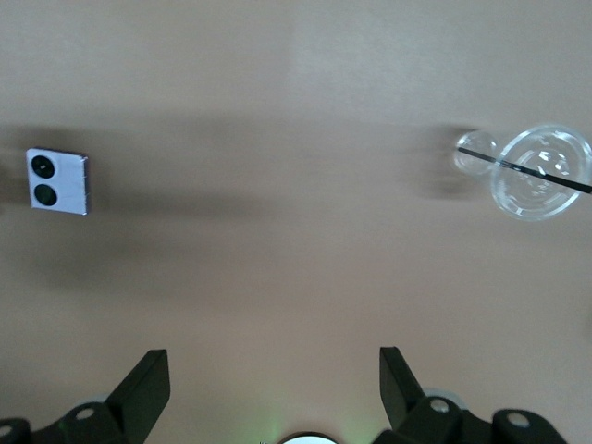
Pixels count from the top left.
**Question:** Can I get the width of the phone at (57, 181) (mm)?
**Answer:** 81 millimetres

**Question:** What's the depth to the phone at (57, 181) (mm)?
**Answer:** 486 millimetres

